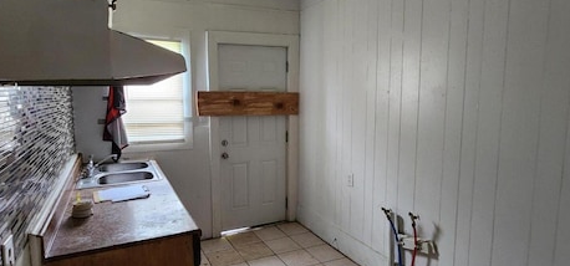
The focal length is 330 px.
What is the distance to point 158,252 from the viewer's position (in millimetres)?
1376

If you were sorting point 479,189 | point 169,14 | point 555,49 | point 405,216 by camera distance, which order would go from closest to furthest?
point 555,49
point 479,189
point 405,216
point 169,14

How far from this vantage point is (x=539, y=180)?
176cm

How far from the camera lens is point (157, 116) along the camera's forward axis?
3.13 metres

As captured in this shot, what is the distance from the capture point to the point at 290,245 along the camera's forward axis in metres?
3.28

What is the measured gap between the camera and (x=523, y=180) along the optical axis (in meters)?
1.83

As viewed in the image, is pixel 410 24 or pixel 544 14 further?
pixel 410 24

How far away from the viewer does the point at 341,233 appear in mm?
3157

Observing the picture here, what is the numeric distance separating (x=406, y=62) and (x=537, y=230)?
1.24 meters

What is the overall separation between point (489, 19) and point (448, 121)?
1.99 ft

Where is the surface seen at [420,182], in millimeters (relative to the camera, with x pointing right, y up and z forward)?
(917, -341, 2380)

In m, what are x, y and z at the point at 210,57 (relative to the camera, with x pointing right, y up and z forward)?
(-0.75, 0.75, 3.22)

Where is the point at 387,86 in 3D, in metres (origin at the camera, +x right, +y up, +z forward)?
(0.76, 0.35, 2.58)

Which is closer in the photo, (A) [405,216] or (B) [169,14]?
(A) [405,216]

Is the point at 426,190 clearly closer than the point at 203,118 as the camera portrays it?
Yes

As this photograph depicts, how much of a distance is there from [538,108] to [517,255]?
776 millimetres

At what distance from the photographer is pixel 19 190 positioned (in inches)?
41.0

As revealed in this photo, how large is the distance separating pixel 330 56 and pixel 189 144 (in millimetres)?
1632

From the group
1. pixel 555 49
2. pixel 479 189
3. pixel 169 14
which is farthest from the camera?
pixel 169 14

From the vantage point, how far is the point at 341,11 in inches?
119

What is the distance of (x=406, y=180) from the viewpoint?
8.14 ft

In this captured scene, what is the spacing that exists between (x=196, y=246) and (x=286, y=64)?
2.58 metres

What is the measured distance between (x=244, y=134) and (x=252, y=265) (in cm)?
133
